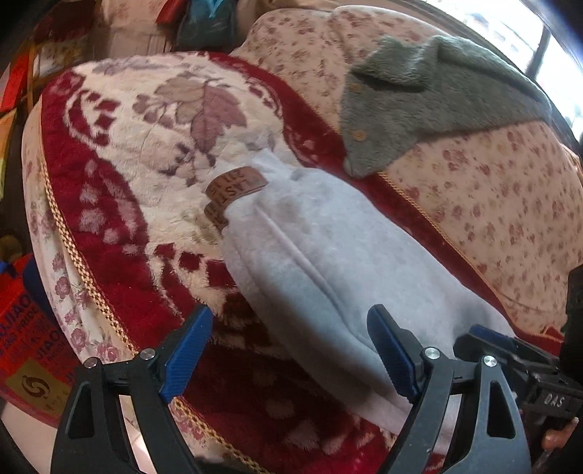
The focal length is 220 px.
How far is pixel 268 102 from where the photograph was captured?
36.2 cm

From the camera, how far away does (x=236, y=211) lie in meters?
0.151

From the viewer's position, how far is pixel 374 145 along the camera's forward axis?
0.401 meters

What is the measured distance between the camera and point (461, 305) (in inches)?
8.06

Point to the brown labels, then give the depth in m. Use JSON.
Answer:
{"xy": [233, 190], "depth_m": 0.165}

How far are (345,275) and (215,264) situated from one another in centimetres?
11.4

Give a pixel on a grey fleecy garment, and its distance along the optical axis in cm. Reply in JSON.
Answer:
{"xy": [430, 95], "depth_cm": 33.2}

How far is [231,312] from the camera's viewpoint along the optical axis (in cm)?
16.3

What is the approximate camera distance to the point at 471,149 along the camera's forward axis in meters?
0.360

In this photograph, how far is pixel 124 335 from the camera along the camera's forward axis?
0.132m

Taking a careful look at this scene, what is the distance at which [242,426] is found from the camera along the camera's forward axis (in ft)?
0.381

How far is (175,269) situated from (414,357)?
183 millimetres

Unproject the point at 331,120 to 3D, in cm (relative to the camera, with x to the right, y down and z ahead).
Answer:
(9.2, -27.4, 43.1)

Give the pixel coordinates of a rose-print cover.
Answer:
[492, 204]

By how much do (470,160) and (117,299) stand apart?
656 mm

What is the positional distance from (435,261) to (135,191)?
0.352 m

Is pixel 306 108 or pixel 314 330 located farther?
pixel 306 108

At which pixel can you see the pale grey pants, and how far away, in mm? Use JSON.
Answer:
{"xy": [328, 255], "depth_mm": 132}

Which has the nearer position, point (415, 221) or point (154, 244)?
point (154, 244)

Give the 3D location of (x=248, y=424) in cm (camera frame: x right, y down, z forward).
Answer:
(-2.9, 12.6, 11.8)

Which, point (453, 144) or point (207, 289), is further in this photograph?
point (453, 144)
